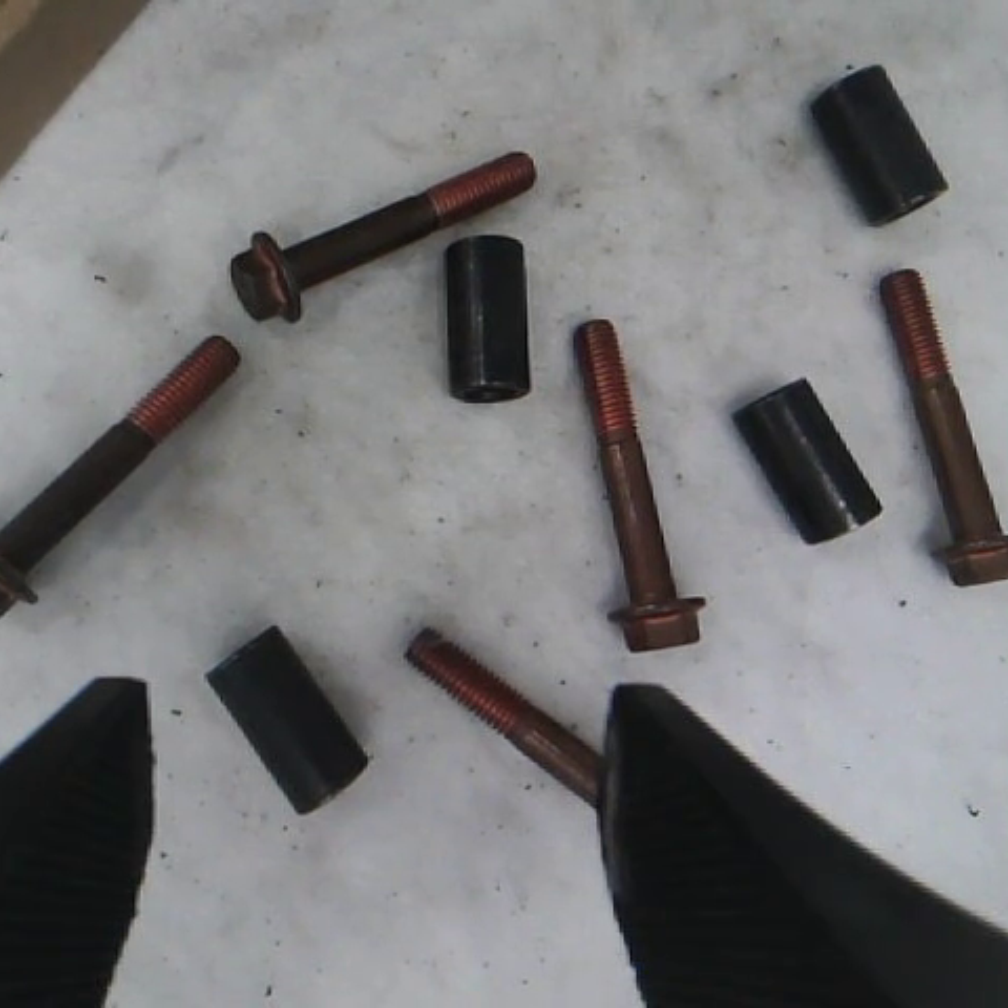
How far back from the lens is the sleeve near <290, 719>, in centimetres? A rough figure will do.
20 cm

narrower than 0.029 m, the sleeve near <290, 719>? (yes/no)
Yes

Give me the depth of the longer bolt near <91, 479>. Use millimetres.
210 mm

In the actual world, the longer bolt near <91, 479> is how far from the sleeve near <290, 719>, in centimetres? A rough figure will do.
6 cm

